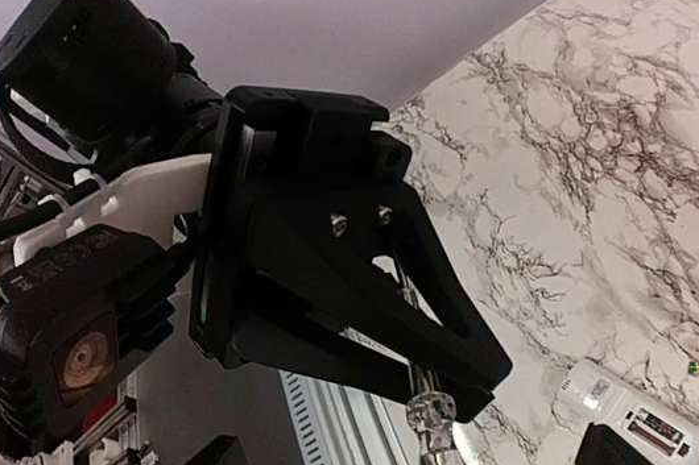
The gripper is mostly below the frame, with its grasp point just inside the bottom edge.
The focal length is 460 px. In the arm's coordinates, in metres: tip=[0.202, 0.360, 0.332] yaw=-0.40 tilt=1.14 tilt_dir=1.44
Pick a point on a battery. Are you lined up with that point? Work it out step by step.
Battery: at (697, 366)
Going straight down, the gripper lands at: (431, 462)
Offset right in the image ≈ 0.104 m
Offset up in the image ≈ 0.074 m
Image right, in the arm's axes = (cos(yaw), sin(yaw)) = (cos(-0.40), sin(-0.40)) = (0.921, -0.389)
Image up, in the arm's axes = (-sin(yaw), cos(yaw)) = (0.389, 0.921)
Move = offset right · image right + offset up · image up = 0.104 · (0.921, -0.389) + 0.074 · (0.389, 0.921) = (0.125, 0.028) m
New position = tip + move = (0.202, 0.360) + (0.125, 0.028) = (0.327, 0.388) m
Distance to move = √(0.125² + 0.028²) = 0.128 m
Lined up (within 0.02 m)? 0.128 ≥ 0.02, so no
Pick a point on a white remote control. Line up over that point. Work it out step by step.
White remote control: at (600, 397)
Going straight down, the gripper lands at: (431, 462)
Offset right in the image ≈ 0.016 m
Offset up in the image ≈ 0.068 m
Image right, in the arm's axes = (cos(yaw), sin(yaw)) = (cos(-0.40), sin(-0.40)) = (0.921, -0.389)
Image up, in the arm's axes = (-sin(yaw), cos(yaw)) = (0.389, 0.921)
Move = offset right · image right + offset up · image up = 0.016 · (0.921, -0.389) + 0.068 · (0.389, 0.921) = (0.041, 0.056) m
New position = tip + move = (0.202, 0.360) + (0.041, 0.056) = (0.243, 0.416) m
Distance to move = √(0.041² + 0.056²) = 0.069 m
Lined up before moving (within 0.02 m)? 0.069 ≥ 0.02, so no
